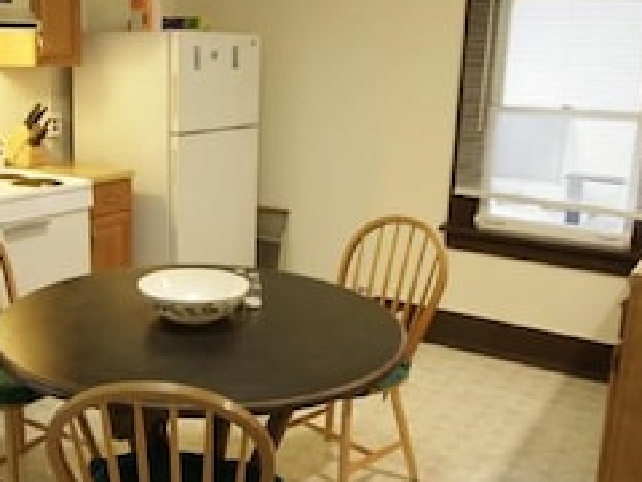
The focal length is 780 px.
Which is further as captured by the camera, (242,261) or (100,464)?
(242,261)

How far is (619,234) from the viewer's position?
12.4 ft

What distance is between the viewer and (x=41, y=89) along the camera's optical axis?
3.83 metres

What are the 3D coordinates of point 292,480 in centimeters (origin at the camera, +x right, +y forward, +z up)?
(-11, 274, -83)

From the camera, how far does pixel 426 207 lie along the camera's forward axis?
4.13 m

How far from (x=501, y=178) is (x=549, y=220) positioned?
11.9 inches

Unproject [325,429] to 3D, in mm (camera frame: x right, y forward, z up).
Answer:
(-1, 2959, -704)

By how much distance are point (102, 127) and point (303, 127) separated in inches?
44.6

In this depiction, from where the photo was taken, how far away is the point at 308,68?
14.1ft

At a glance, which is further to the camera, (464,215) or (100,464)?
(464,215)

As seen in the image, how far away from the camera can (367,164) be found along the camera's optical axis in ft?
13.9

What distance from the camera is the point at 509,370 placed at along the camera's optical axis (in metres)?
3.90

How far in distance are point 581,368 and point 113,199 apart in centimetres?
235

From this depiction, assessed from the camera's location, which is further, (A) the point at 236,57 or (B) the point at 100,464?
(A) the point at 236,57

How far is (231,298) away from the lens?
1998 mm

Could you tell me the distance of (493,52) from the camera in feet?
12.6

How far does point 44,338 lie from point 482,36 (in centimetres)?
273

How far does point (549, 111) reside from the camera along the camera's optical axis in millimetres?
3784

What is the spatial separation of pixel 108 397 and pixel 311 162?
3125 millimetres

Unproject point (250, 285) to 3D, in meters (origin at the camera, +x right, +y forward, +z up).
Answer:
(-0.21, 2.22, -0.13)

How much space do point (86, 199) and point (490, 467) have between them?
1.95 meters
